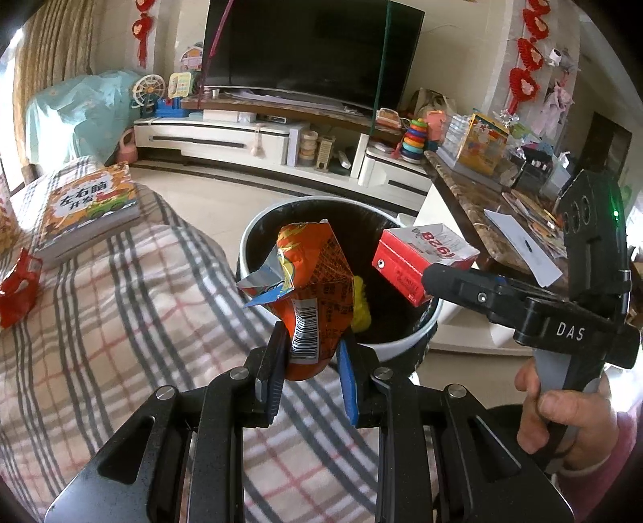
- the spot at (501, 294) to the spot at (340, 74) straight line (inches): 53.3
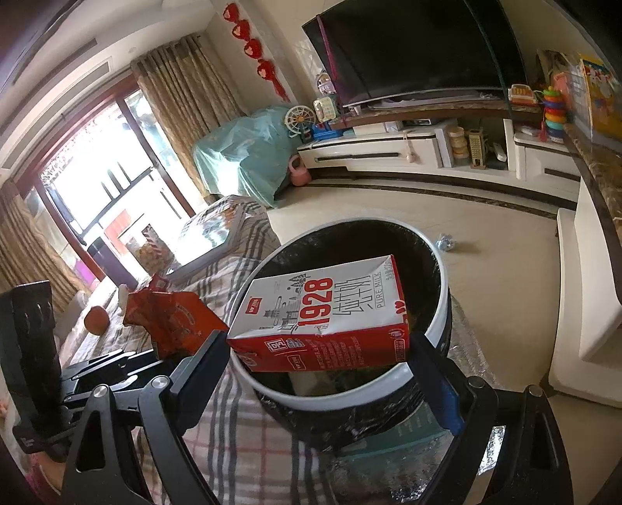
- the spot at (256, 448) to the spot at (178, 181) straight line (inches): 109.1
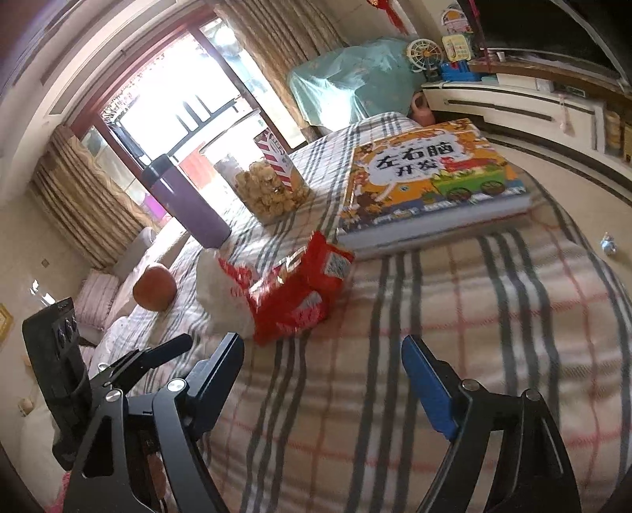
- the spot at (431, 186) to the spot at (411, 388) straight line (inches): 6.0
